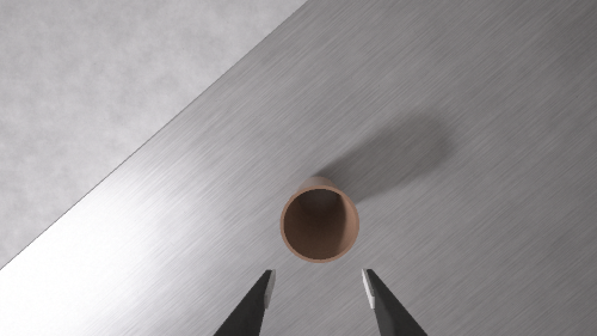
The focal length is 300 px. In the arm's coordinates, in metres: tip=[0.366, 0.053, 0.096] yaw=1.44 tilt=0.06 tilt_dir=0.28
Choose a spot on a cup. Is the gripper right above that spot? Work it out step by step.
Cup: pixel (319, 221)
Where the gripper would land: (314, 190)
Gap right in the picture ≈ 0.004 m
Gap up in the picture ≈ -0.032 m
Picture right, in the arm's axes = (cos(yaw), sin(yaw)) = (cos(1.44), sin(1.44)) = (0.130, 0.991)
Picture up, in the arm's axes = (-sin(yaw), cos(yaw)) = (-0.991, 0.130)
Move = gap right × picture right + gap up × picture up = 0.004 × (0.130, 0.991) + (-0.032) × (-0.991, 0.130) = (0.032, 0.000) m
New position = tip + move = (0.366, 0.053) + (0.032, 0.000) = (0.398, 0.053) m
Length of the move = √(0.032² + 0.000²) = 0.032 m
Lined up (within 0.02 m)? 0.032 ≥ 0.02, so no
